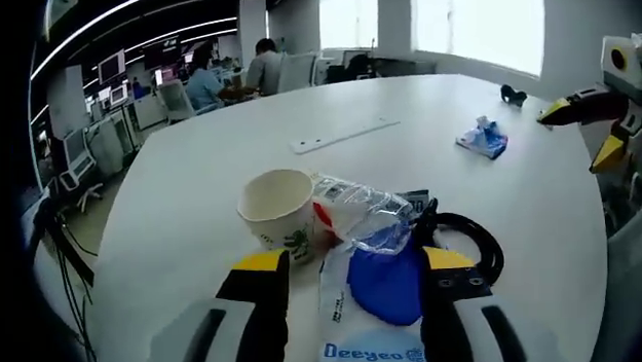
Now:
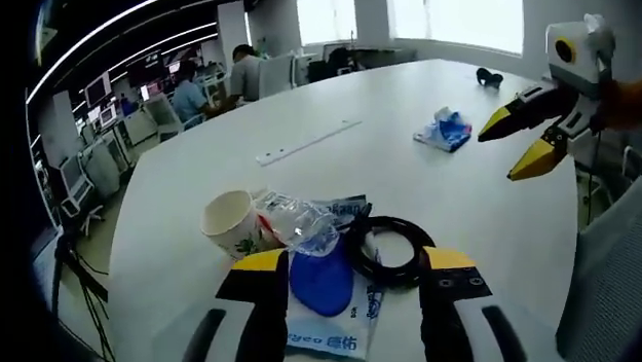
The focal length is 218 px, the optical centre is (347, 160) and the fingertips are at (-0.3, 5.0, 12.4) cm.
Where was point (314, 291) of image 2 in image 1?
[383, 296]
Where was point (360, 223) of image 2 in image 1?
[428, 219]
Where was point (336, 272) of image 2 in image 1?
[406, 274]
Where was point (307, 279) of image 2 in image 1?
[373, 282]
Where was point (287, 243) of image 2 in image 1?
[344, 238]
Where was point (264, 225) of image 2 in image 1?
[318, 215]
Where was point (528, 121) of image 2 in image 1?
[583, 116]
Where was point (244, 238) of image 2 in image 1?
[299, 228]
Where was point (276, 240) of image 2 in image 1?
[330, 234]
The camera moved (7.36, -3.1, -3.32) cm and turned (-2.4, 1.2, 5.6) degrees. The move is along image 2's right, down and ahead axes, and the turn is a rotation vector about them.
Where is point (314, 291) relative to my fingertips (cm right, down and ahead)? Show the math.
Match in image 1: (383, 296)
Lens distortion: too large to triangulate
Depth by eye ≈ 19.8 cm
Right of the camera ≈ -3.4 cm
Down from the camera ≈ 13.8 cm
From the fingertips = (right, down, depth) − fingertips = (-3.4, 13.8, 19.8) − (-0.3, 5.0, 12.4) = (-3.1, 8.8, 7.4) cm
If I closed now, would that point be between the fingertips? no
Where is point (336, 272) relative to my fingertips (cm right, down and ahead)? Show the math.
Match in image 1: (406, 274)
Lens distortion: too large to triangulate
Depth by eye ≈ 21.4 cm
Right of the camera ≈ -1.2 cm
Down from the camera ≈ 12.1 cm
From the fingertips = (right, down, depth) − fingertips = (-1.2, 12.1, 21.4) − (-0.3, 5.0, 12.4) = (-0.9, 7.1, 9.0) cm
If I closed now, would that point be between the fingertips? no
